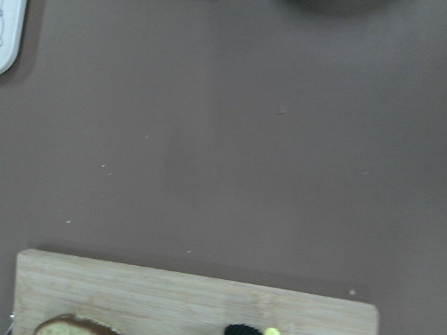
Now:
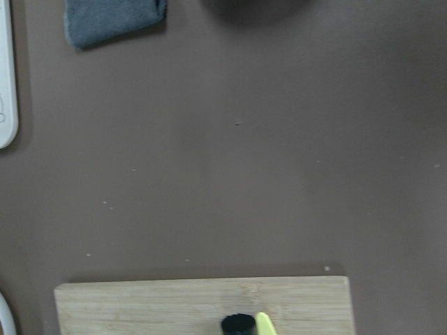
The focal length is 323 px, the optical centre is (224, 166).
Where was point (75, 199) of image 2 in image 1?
[68, 154]
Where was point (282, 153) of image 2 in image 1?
[330, 154]
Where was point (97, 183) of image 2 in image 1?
[100, 142]
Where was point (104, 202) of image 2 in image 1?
[104, 165]
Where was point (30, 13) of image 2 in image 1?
out of view
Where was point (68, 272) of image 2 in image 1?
[39, 237]
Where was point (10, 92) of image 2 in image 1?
[18, 13]
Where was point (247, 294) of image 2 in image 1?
[257, 303]
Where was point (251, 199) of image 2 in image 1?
[282, 197]
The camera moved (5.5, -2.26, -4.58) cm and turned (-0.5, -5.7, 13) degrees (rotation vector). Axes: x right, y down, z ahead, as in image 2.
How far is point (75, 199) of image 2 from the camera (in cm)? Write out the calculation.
Match in image 1: (68, 154)
Lens distortion: small
Without the rotation = (68, 154) rotated by (0.5, 5.7, -13) degrees = (107, 182)
Parallax in x = 107 - 75 = 32 px
Pixels from centre = 107 - 224 = -117 px
Depth = (focal length * move right - pixels from centre * move ahead) / parallax = (323 * 5.5 - (-117) * (-4.58)) / 32 = (1776.5 - 535.86) / 32 = 1240.64 / 32 = 38.8 cm
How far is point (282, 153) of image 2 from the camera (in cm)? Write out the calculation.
Match in image 1: (330, 154)
Lens distortion: small
Without the rotation = (330, 154) rotated by (0.5, 5.7, -13) degrees = (361, 123)
Parallax in x = 361 - 282 = 79 px
Pixels from centre = 361 - 224 = 137 px
Depth = (focal length * move right - pixels from centre * move ahead) / parallax = (323 * 5.5 - 137 * (-4.58)) / 79 = (1776.5 - (-627.46)) / 79 = 2403.96 / 79 = 30.4 cm
